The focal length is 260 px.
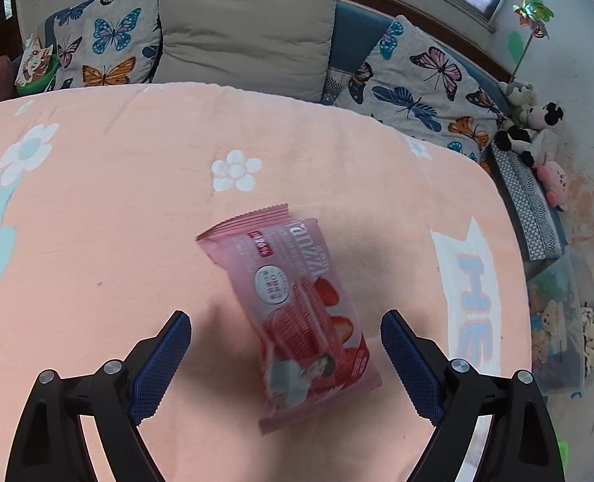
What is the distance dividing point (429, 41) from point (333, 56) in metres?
0.352

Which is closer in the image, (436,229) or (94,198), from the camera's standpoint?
(94,198)

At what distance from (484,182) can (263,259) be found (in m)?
0.328

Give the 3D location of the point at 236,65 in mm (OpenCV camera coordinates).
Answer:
(-183, -556, 675)

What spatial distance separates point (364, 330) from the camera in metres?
0.162

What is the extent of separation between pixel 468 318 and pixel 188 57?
3.181 ft

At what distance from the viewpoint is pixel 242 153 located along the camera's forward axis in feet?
0.682

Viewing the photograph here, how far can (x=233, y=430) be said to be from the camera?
0.381ft

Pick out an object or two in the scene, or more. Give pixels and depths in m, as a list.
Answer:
- pink snack wrapper [293,314]: 0.119 m

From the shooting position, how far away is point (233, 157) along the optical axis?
20.4 cm

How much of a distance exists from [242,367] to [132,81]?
3.208 feet

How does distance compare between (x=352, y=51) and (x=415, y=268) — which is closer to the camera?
(x=415, y=268)

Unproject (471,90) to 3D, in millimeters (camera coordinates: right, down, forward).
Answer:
(643, -546, 678)

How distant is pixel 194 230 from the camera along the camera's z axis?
16.7 centimetres

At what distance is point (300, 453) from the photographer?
0.383ft

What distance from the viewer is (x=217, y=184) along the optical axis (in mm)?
188

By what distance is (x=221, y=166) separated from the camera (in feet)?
0.644

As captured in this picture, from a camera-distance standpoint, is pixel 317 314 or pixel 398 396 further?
pixel 398 396
